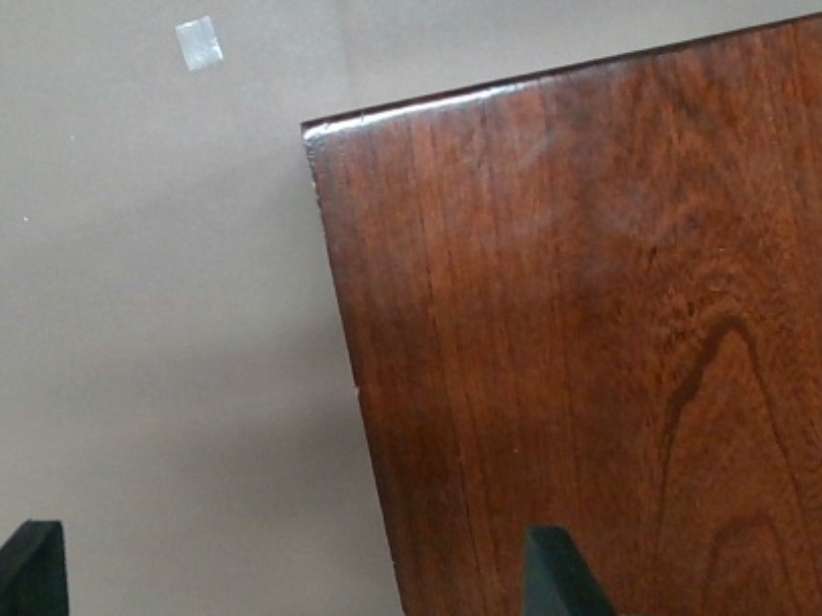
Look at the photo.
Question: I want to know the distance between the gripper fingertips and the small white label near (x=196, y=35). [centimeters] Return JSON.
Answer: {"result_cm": 42.0}

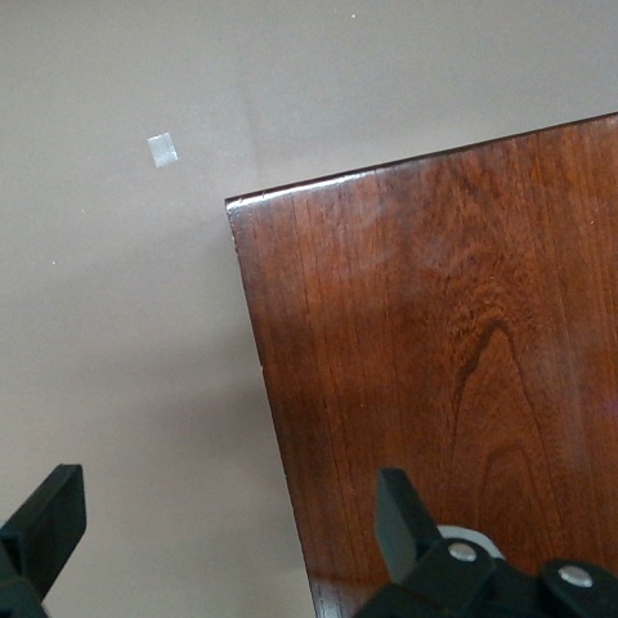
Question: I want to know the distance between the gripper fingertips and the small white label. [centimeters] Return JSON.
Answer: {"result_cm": 42.6}

